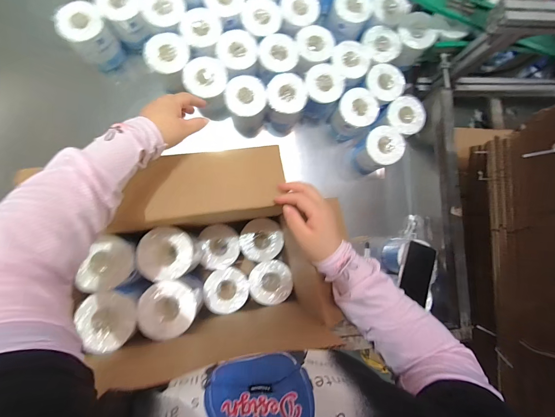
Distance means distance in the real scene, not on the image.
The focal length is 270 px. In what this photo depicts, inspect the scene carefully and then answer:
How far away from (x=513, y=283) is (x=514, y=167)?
241 millimetres

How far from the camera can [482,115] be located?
74.85 inches

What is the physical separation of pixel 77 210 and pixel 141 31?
63.2 centimetres

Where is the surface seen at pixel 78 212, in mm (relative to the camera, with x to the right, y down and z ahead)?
(-211, 5, 282)

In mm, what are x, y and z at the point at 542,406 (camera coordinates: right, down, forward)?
(468, 349, 469)

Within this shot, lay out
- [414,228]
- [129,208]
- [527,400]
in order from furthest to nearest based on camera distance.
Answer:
[414,228], [527,400], [129,208]

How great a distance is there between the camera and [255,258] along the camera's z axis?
61.9 cm

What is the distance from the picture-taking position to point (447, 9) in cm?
64.2

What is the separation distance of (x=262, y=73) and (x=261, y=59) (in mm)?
35

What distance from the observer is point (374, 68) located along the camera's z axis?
0.700 meters

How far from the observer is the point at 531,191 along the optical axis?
0.512 m

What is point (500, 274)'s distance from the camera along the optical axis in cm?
58.7

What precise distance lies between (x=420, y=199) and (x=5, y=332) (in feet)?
2.774

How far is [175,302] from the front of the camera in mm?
488

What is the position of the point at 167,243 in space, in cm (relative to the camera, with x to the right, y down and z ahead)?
(-20.6, 6.5, 49.8)

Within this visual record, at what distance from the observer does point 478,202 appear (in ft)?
2.408

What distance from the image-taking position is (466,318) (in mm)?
637

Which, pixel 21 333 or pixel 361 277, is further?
pixel 361 277

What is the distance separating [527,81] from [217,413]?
3.497ft

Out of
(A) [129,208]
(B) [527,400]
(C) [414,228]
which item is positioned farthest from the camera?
(C) [414,228]

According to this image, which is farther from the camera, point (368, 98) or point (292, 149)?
point (292, 149)

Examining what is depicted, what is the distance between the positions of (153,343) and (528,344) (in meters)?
0.701

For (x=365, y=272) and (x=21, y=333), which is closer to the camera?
(x=21, y=333)
